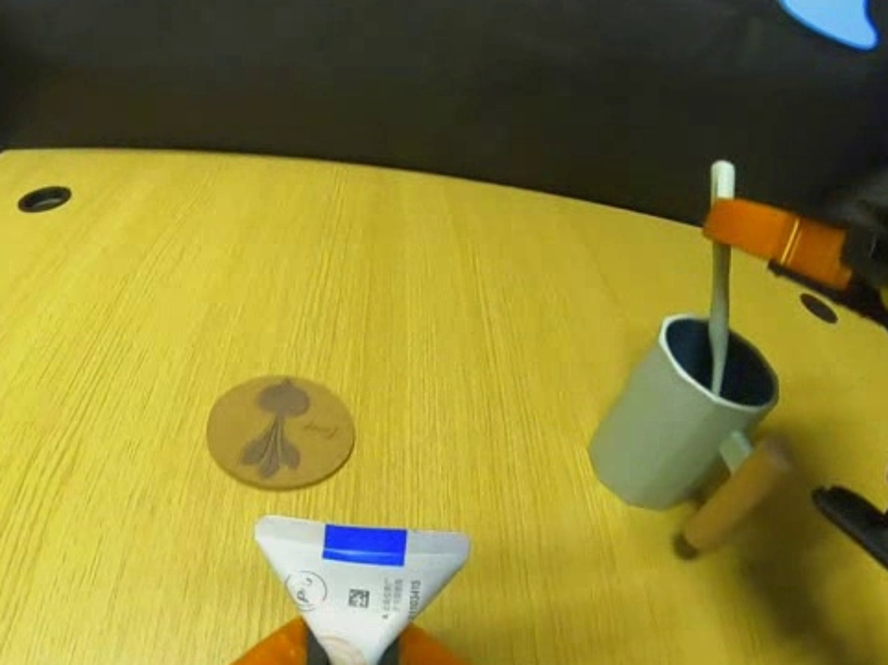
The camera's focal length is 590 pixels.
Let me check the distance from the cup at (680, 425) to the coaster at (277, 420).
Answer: About 22.8 cm
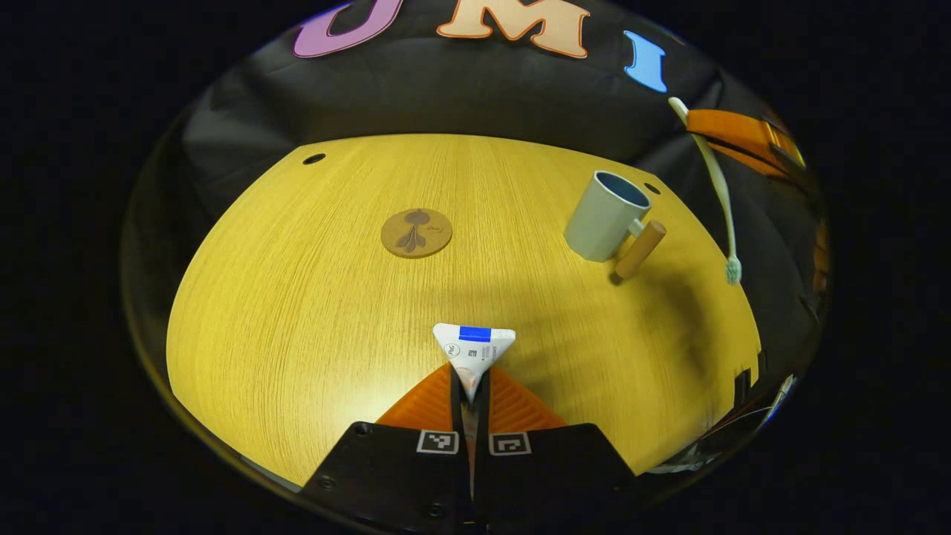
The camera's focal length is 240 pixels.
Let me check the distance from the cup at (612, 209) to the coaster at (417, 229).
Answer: About 22.4 cm
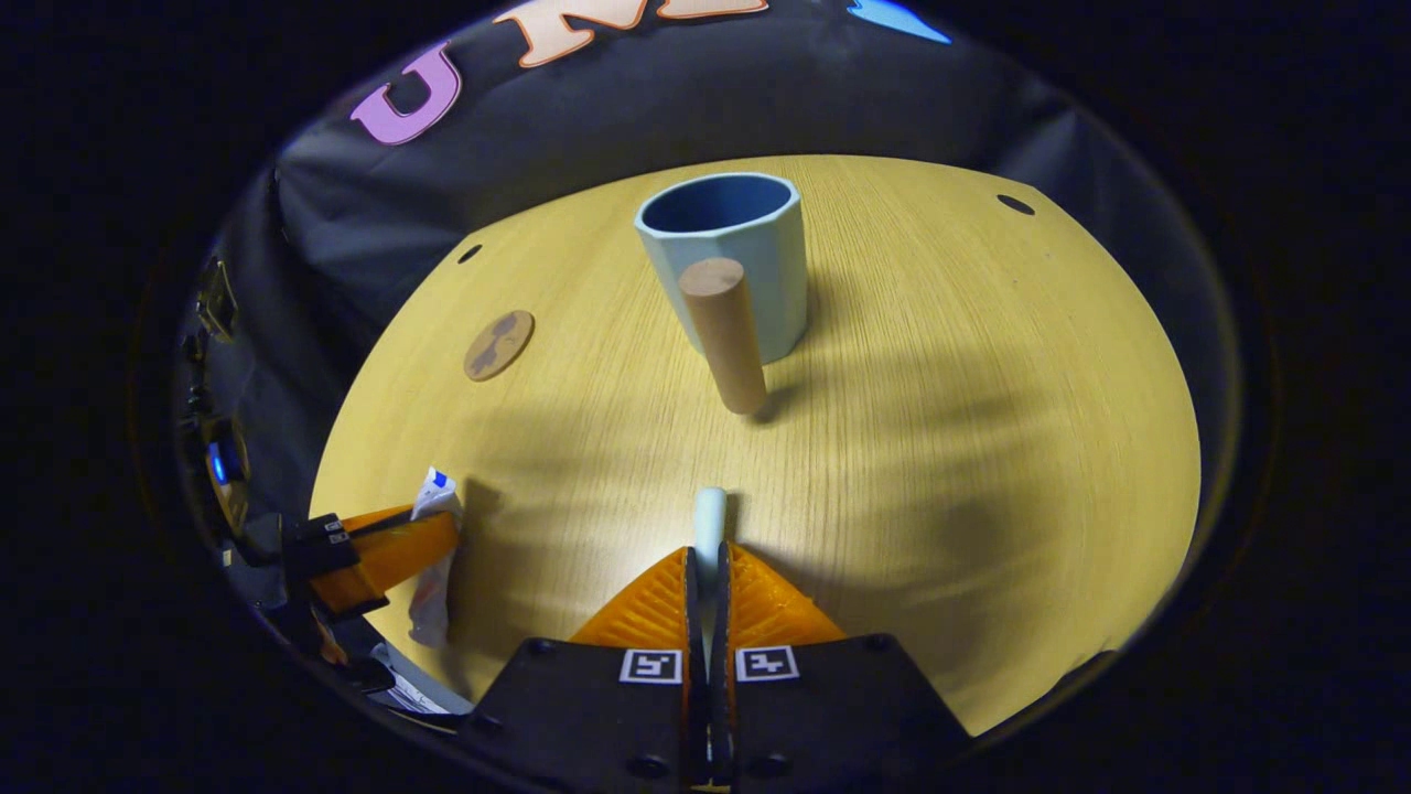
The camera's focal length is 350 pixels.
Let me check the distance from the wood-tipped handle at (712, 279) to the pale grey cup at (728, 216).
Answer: About 11.0 cm
